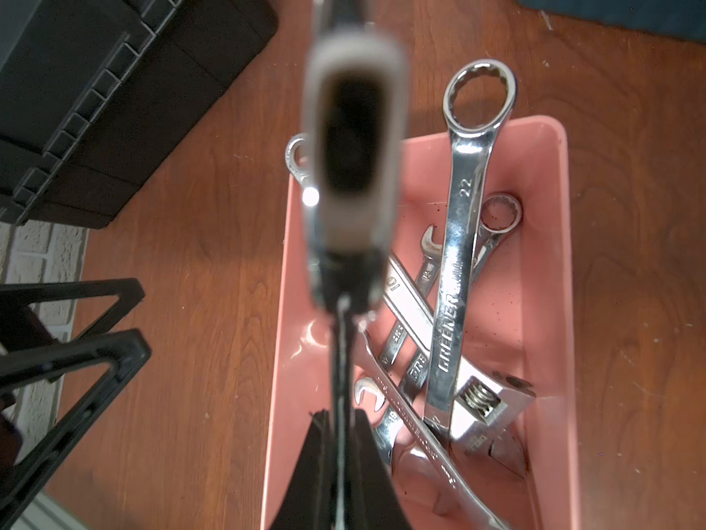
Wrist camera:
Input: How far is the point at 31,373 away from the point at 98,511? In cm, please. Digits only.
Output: 40.6
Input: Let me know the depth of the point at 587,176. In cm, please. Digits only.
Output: 21.1
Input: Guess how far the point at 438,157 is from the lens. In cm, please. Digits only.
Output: 18.6
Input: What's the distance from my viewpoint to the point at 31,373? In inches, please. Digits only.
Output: 4.4
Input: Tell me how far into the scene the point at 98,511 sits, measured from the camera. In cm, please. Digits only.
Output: 36.5
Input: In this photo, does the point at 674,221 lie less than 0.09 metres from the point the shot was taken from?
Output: no
